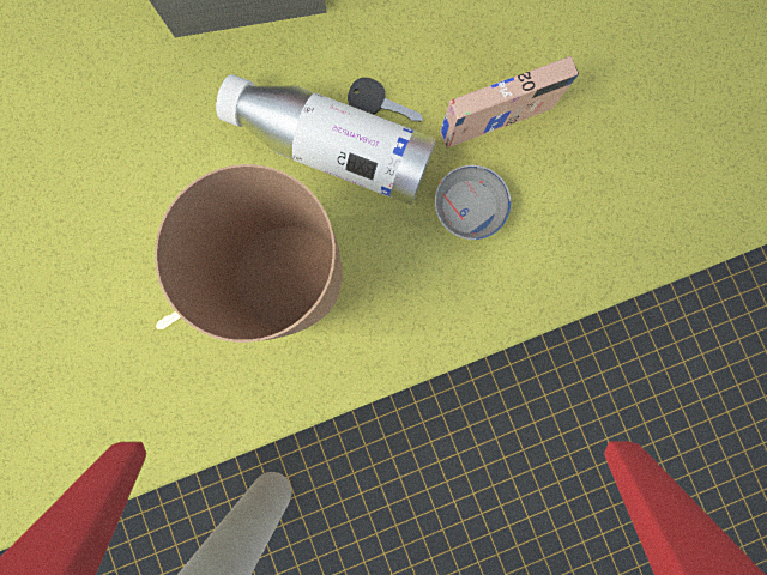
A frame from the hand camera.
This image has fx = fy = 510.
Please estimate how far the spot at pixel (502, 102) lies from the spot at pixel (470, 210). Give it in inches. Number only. 2.9
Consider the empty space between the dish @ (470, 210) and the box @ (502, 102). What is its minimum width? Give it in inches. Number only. 0.8
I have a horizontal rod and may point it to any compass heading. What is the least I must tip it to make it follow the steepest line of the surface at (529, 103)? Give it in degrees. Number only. 90
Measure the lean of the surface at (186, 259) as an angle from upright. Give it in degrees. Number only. 2
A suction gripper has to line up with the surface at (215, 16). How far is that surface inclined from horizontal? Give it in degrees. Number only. 90
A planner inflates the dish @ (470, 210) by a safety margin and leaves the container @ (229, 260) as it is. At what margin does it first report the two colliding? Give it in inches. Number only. 2.8
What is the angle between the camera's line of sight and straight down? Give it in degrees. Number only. 5
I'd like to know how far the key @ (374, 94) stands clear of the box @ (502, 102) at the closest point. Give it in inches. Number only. 0.6
